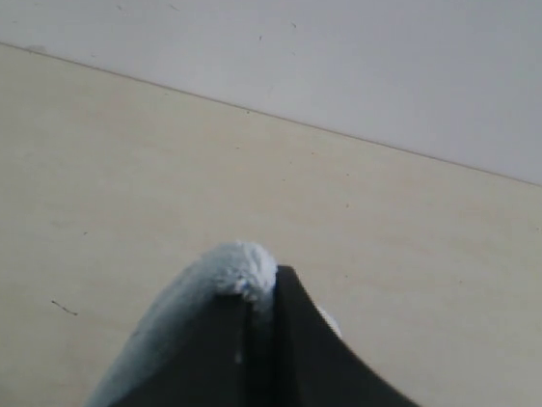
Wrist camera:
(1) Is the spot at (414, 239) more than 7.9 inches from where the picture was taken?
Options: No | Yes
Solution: Yes
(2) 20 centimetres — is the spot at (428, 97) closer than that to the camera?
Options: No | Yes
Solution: No
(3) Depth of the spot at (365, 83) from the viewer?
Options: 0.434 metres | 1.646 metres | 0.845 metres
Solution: 0.434 metres
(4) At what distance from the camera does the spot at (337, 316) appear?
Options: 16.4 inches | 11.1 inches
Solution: 16.4 inches
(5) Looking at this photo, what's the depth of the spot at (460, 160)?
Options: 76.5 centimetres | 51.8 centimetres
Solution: 51.8 centimetres
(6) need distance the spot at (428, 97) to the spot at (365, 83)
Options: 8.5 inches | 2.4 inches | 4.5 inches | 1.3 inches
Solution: 2.4 inches
